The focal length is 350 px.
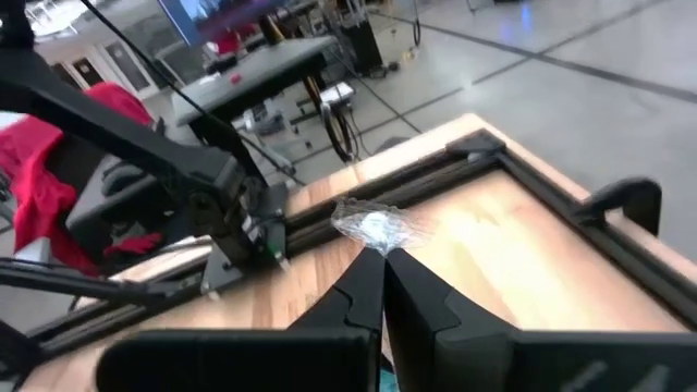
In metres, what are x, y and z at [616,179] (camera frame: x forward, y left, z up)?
(1.508, -1.155, 0.078)

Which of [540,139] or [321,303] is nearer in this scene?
[321,303]

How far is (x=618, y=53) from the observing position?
7.551 ft

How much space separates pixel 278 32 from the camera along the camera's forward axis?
4.112 ft

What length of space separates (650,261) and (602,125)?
6.319 feet

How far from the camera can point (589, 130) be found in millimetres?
1821

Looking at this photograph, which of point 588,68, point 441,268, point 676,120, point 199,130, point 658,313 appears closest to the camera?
point 658,313

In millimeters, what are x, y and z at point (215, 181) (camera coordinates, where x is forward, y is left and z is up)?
(414, 157, 19)

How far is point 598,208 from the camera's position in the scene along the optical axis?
1.056ft

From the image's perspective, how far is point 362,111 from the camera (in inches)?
125.33

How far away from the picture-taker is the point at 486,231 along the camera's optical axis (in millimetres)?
388

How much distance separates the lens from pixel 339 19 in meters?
3.805

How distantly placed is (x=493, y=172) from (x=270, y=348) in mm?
471

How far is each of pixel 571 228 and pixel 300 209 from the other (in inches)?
14.71

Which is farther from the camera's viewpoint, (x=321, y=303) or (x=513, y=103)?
(x=513, y=103)

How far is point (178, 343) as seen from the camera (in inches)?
1.36

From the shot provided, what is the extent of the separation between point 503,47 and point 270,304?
338.5 centimetres

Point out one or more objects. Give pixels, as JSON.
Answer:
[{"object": "wrapped toothbrush", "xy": [374, 230]}]
